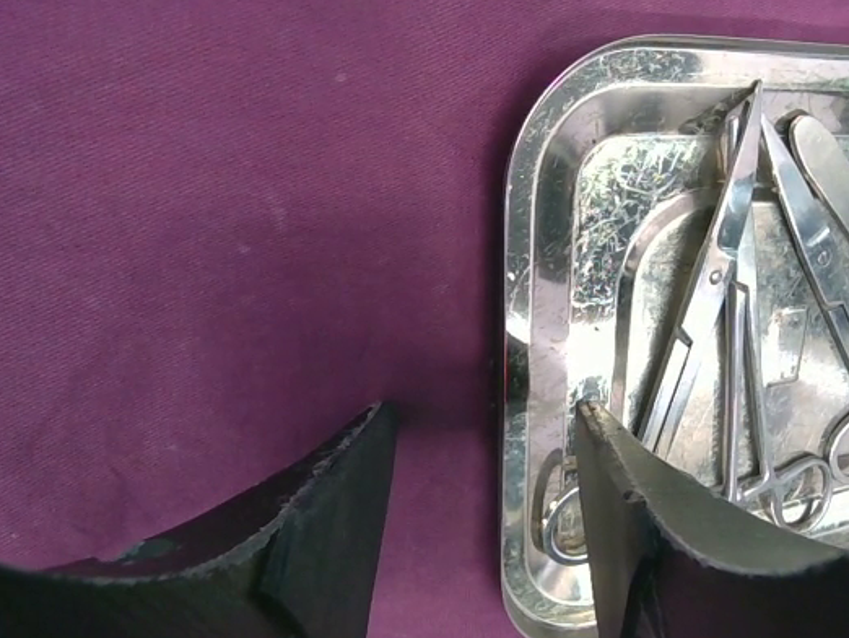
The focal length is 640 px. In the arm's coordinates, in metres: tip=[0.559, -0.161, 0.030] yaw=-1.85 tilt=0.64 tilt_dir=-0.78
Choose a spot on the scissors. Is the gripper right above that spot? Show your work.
Scissors: at (735, 298)
Going straight down, the gripper lands at: (476, 394)
Offset right in the image: about 0.072 m
Offset up in the image: about 0.018 m
Image right, in the arm's axes = (cos(yaw), sin(yaw)) = (cos(-1.85), sin(-1.85)) = (-0.276, -0.961)
Image up, in the arm's axes = (-sin(yaw), cos(yaw)) = (0.961, -0.276)
Move = offset right * image right + offset up * image up = 0.072 * (-0.276, -0.961) + 0.018 * (0.961, -0.276) = (-0.003, -0.074) m
New position = tip + move = (0.559, -0.161) + (-0.003, -0.074) = (0.556, -0.235) m
Distance to move = sqrt((-0.003)^2 + (-0.074)^2) = 0.074 m
Lined up (within 0.02 m)? 0.074 >= 0.02, so no
